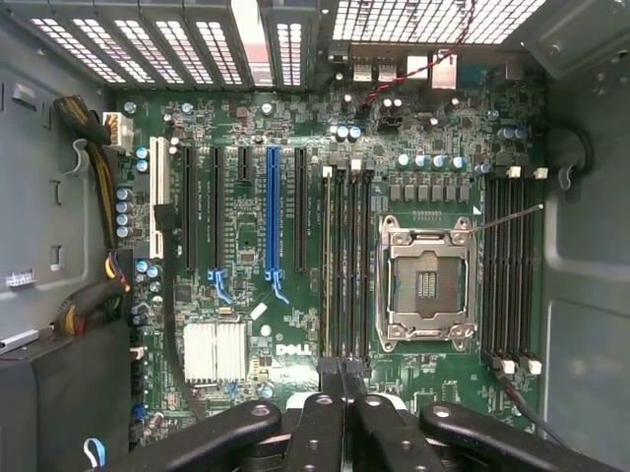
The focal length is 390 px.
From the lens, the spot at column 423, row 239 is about 28.9 cm away.
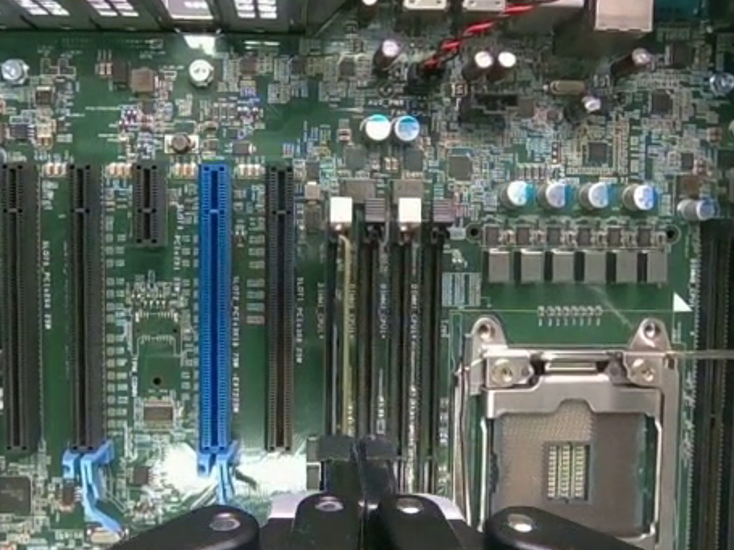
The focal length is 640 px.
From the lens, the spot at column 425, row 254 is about 20.4 cm away.
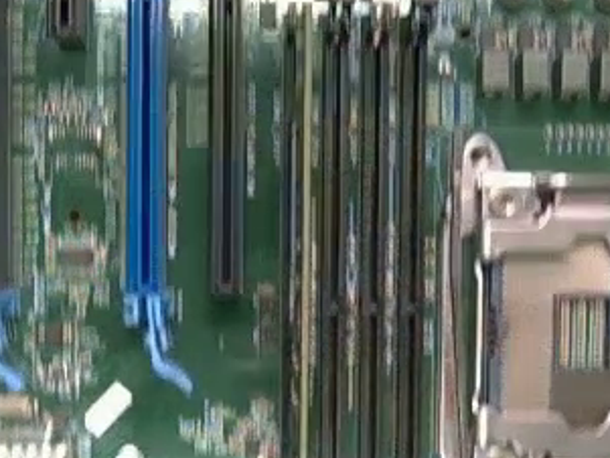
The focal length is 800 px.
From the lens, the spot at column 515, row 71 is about 21.2 cm away.
